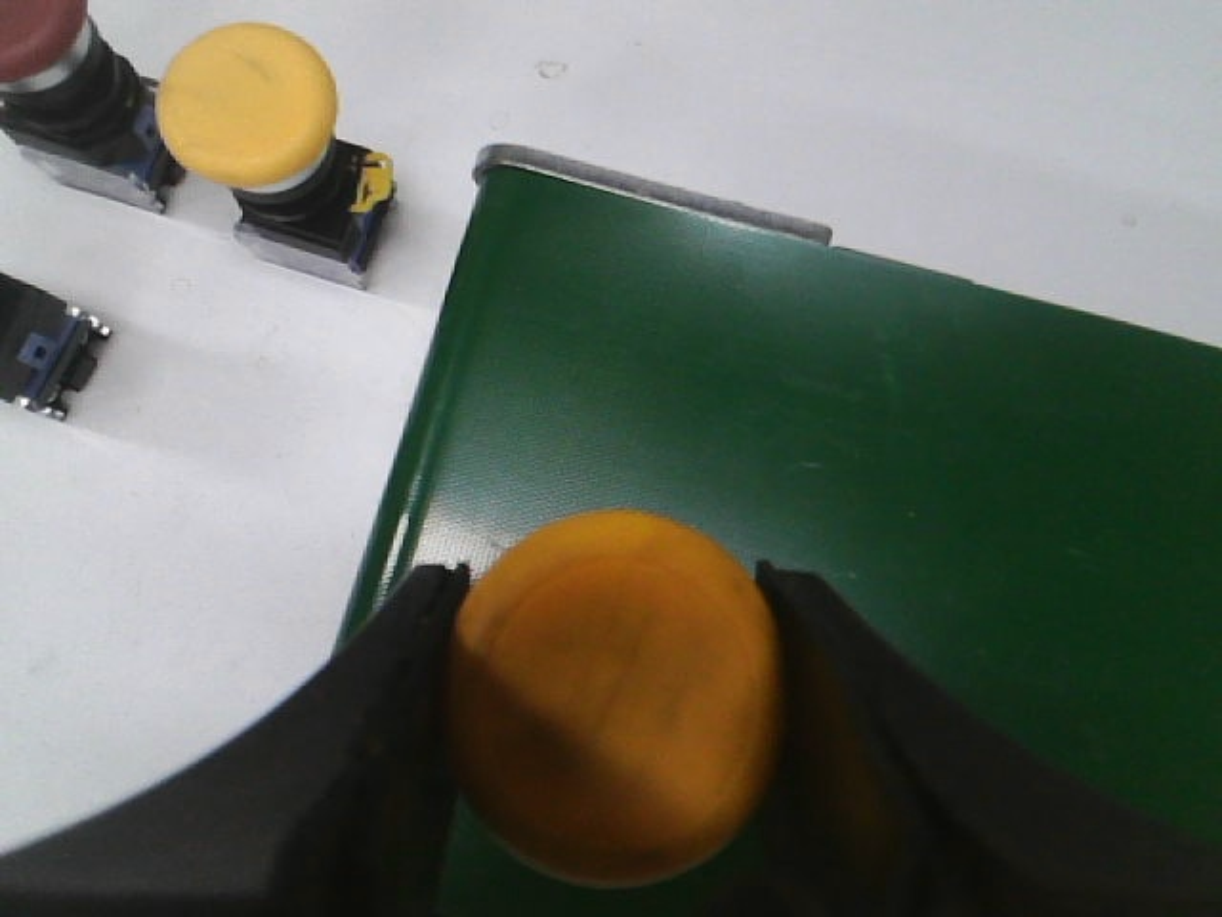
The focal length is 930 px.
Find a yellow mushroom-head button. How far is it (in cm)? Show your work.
Pixel: (613, 698)
Endpoints: (447, 698), (779, 698)
Size in the image = 779 − 447 = 332 px
Actual size ≈ 3.7 cm
Distance from the camera = focal length × actual size / size in the image = 930 × 3.7 / 332 = 10.4 cm
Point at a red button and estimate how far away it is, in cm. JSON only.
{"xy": [44, 33], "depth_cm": 20.6}
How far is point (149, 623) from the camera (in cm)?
25.2
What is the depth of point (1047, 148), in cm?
29.0
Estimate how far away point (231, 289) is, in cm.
27.3
